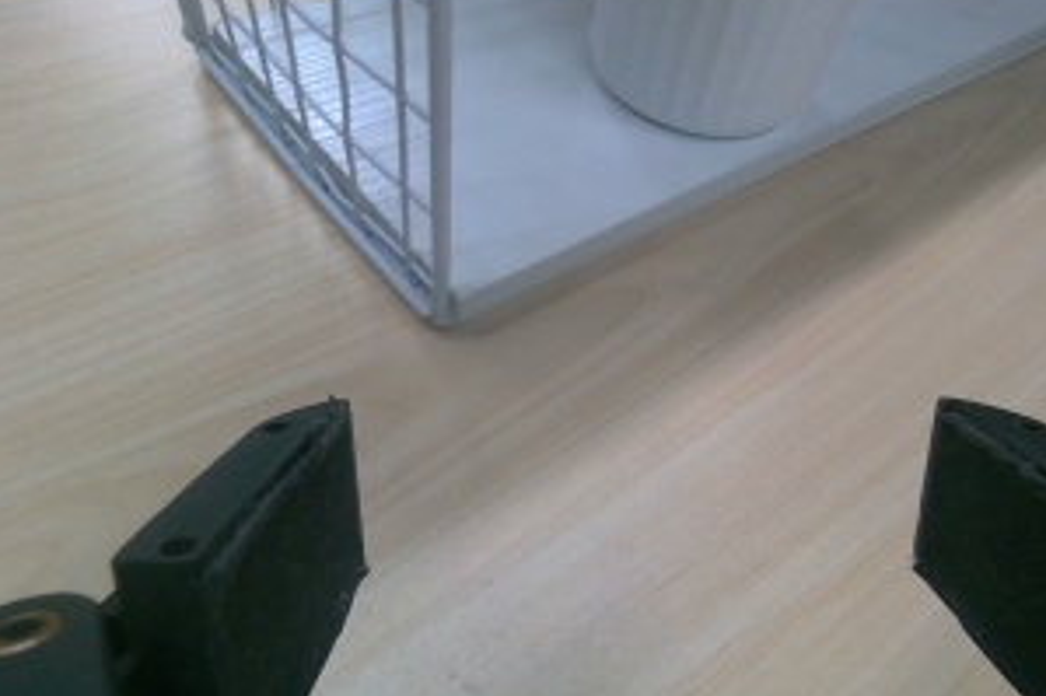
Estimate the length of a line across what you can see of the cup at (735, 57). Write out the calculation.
True span: about 7.6 cm
Edge pixels: (592, 57), (827, 57)
Span in pixels = 827 - 592 = 235 px
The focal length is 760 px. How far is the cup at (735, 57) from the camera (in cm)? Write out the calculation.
Depth = focal length * true span / span in pixels = 760 * 7.6 / 235 = 24.6 cm
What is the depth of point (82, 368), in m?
0.19
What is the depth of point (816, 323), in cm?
23.4
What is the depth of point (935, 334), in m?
0.24
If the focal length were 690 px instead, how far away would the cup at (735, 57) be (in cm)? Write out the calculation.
Depth = focal length * true span / span in pixels = 690 * 7.6 / 235 = 22.3 cm
